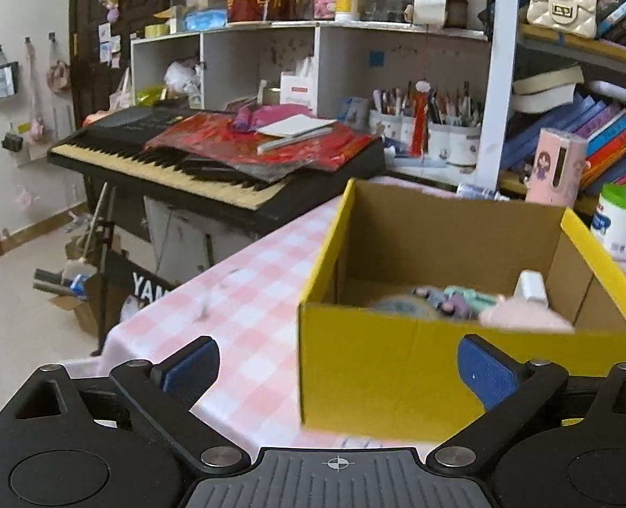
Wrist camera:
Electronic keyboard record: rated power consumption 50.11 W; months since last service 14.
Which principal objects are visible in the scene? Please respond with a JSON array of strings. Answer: ["cardboard box", "tablecloth", "electronic keyboard", "shelves", "books", "pens in holders", "pink canister", "jar with a green lid", "gripper"]
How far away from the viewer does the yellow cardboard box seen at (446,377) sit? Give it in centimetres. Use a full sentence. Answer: Relative to the camera, the yellow cardboard box seen at (446,377) sits at a depth of 22 centimeters.
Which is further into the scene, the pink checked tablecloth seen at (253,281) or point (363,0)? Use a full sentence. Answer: Of the pink checked tablecloth seen at (253,281) and point (363,0), the one sitting further away is point (363,0).
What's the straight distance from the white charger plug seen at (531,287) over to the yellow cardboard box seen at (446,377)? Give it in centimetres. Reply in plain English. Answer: Straight-line distance, the white charger plug seen at (531,287) to the yellow cardboard box seen at (446,377): 20 centimeters.
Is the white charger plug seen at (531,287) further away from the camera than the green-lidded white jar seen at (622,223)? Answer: No
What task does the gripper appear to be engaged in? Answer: The open gripper appears to be approaching an open box, possibly to pick up or place an item.
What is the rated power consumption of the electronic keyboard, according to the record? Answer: The rated power consumption of the electronic keyboard is 50.11 W.
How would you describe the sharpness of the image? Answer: Somewhat soft and slightly blurred
